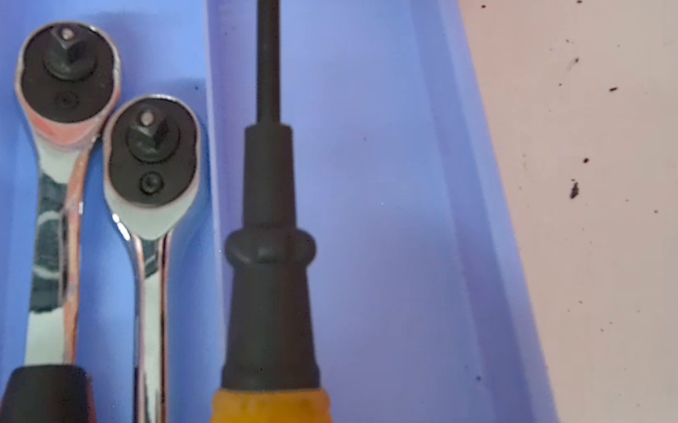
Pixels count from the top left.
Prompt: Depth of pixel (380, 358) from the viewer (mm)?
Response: 132 millimeters

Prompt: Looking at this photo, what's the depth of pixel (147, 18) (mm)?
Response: 156 millimeters

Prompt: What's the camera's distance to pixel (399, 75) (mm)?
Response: 155 millimeters

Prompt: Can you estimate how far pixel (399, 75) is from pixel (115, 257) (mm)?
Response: 89 millimeters

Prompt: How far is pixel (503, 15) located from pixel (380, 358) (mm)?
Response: 216 millimeters

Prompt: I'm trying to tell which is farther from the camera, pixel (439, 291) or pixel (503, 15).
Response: Pixel (503, 15)

